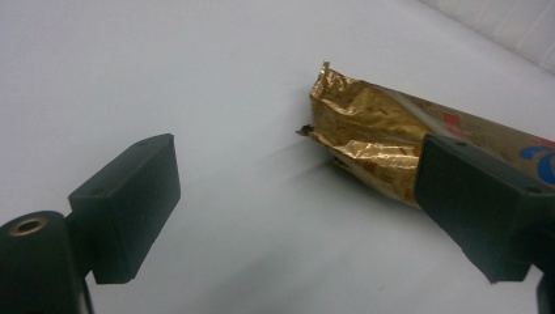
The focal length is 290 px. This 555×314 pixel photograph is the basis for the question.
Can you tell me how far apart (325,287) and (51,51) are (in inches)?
10.30

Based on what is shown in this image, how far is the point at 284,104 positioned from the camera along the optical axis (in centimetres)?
20.9

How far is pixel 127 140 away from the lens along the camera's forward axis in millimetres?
174

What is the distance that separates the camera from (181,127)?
18.4cm

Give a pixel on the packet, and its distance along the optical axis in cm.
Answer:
[393, 140], 16.1 cm

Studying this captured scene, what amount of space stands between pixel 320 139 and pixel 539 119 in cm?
20.6

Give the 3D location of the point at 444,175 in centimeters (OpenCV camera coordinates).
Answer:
(5.1, 0.6, 8.6)

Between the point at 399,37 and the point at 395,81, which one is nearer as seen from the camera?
the point at 395,81

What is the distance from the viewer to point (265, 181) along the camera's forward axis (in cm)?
16.6

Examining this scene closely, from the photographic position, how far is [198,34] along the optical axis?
0.843 ft

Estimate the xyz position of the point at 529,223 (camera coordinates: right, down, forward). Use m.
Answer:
(0.057, 0.015, 0.064)

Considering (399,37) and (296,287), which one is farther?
(399,37)

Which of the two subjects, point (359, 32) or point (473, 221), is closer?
point (473, 221)

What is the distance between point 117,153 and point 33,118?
0.214 feet

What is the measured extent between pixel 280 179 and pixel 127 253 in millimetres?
107

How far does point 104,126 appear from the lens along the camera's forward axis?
0.588 feet

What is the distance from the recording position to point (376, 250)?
0.147m

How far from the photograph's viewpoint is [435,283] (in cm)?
14.0
